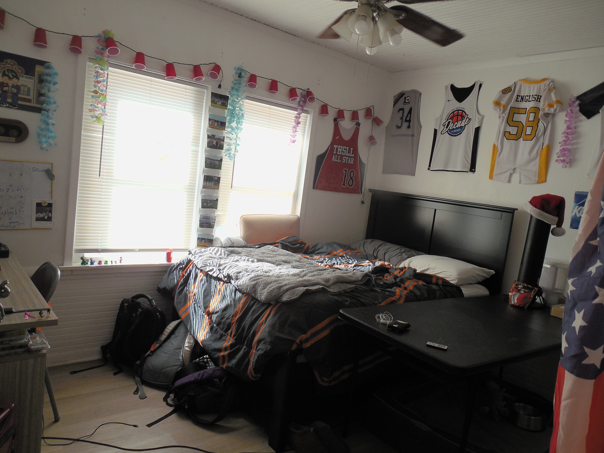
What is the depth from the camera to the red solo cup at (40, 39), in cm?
249.8
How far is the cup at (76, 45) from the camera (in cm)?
263.5
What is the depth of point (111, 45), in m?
2.836
